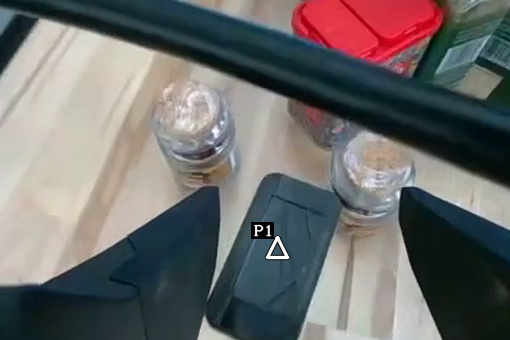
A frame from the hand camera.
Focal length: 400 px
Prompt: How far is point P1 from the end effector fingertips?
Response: 0.035 metres

